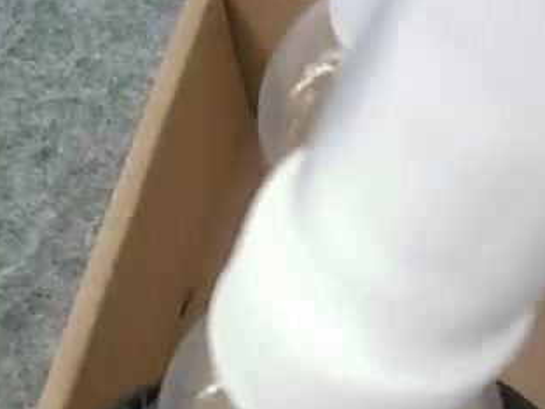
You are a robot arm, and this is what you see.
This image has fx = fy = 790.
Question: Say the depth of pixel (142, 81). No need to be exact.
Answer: 25 centimetres

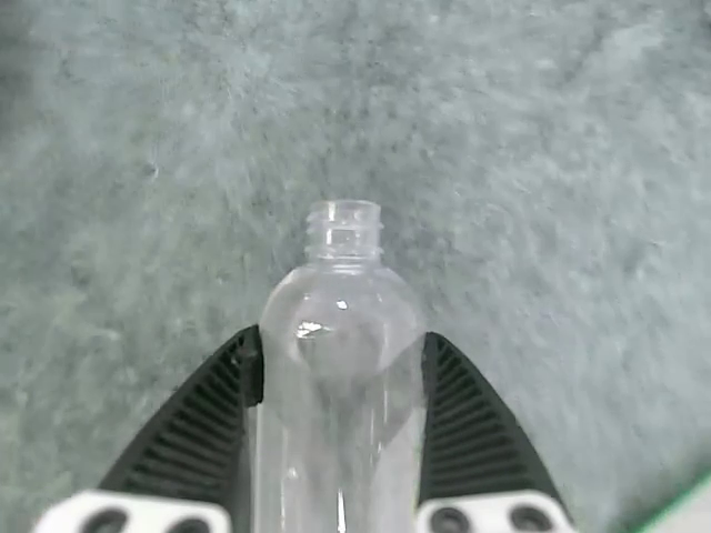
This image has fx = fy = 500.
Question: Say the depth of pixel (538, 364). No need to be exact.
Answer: 22 centimetres

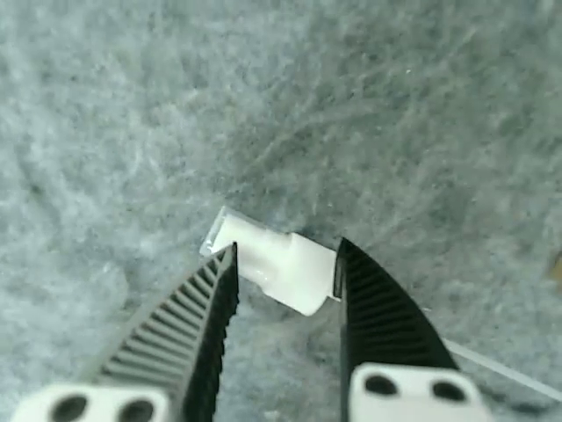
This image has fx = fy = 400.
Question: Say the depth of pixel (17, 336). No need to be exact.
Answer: 15 centimetres

